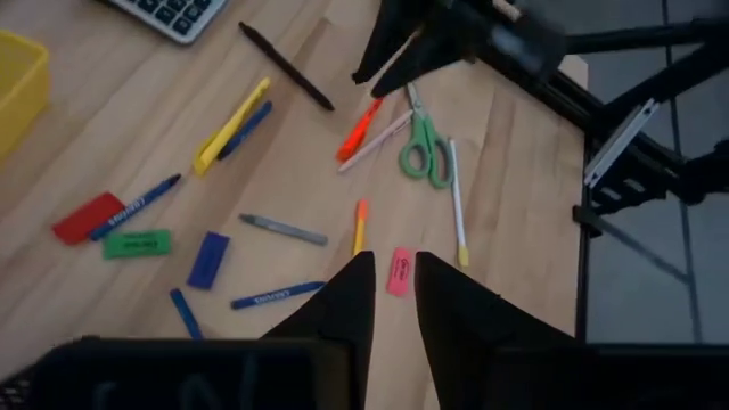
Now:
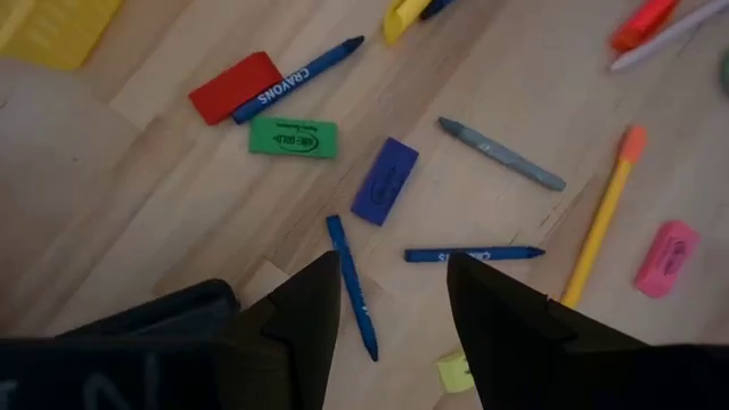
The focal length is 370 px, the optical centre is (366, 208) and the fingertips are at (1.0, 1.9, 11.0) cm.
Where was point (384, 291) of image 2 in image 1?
[220, 333]
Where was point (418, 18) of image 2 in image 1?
[216, 159]
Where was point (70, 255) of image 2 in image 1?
out of view
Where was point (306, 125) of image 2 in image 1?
[147, 233]
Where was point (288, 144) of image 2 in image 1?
[135, 247]
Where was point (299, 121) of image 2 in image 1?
[141, 231]
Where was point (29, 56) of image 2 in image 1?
out of view
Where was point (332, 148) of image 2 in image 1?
[168, 245]
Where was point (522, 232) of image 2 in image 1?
[310, 274]
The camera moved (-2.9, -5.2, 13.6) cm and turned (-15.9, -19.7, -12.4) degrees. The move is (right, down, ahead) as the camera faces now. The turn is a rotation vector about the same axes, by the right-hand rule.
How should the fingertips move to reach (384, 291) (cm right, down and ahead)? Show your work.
Match in image 1: (220, 333)
Lens distortion: small
With the camera's turn undone = (220, 333) rotated by (15.9, 19.7, 12.4) degrees = (347, 204)
Parallax in y = 204 − 291 = -87 px
Pixels from centre = 204 − 208 = -4 px
Depth = (focal length × move down − pixels from centre × move ahead) / parallax = (370 × (-5.2) − (-4) × 13.6) / (-87) = (-1924 − (-54.4)) / (-87) = -1869.6 / (-87) = 21.5 cm
Right of the camera = (x − centre x) × depth / focal length = (384 − 366) × 21.5 / 370 = 1.0 cm
Down from the camera = (y − centre y) × depth / focal length = (291 − 208) × 21.5 / 370 = 4.8 cm
Offset = (right, down, depth) − fingertips = (1.0, 4.8, 21.5) − (1.0, 1.9, 11.0) = (0.0, 2.9, 10.5) cm
Between the fingers? no
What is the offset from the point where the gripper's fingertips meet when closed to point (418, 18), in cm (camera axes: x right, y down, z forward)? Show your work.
Match in image 1: (216, 159)
Lens distortion: small
With the camera's turn undone = (216, 159) rotated by (15.9, 19.7, 12.4) degrees = (369, 36)
Parallax in x = 369 − 418 = -49 px
Pixels from centre = 369 − 366 = 3 px
Depth = (focal length × move right − pixels from centre × move ahead) / parallax = (370 × (-2.9) − 3 × 13.6) / (-49) = (-1073 − 40.8) / (-49) = -1113.8 / (-49) = 22.7 cm
Right of the camera = (x − centre x) × depth / focal length = (418 − 366) × 22.7 / 370 = 3.2 cm
Down from the camera = (y − centre y) × depth / focal length = (18 − 208) × 22.7 / 370 = -11.7 cm
Offset = (right, down, depth) − fingertips = (3.2, -11.7, 22.7) − (1.0, 1.9, 11.0) = (2.2, -13.6, 11.7) cm
Between the fingers? no
